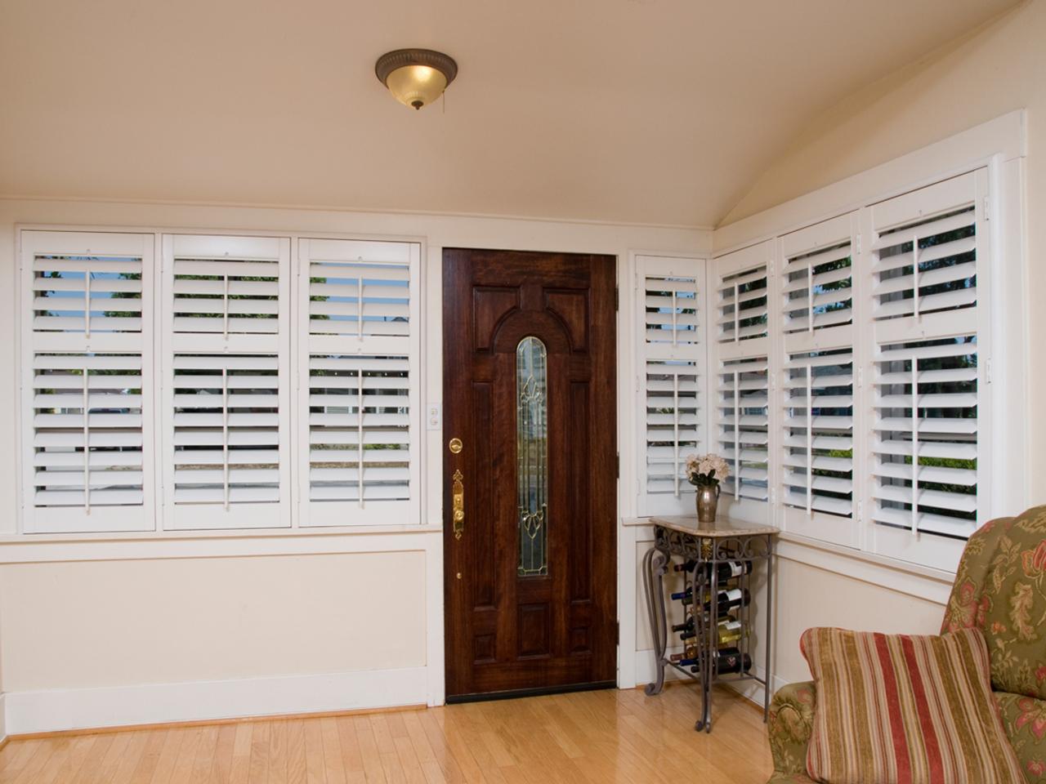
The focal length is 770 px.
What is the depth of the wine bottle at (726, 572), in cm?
349.8
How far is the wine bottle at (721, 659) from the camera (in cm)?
347.1
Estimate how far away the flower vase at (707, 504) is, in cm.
357.8
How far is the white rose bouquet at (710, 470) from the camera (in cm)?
357.6
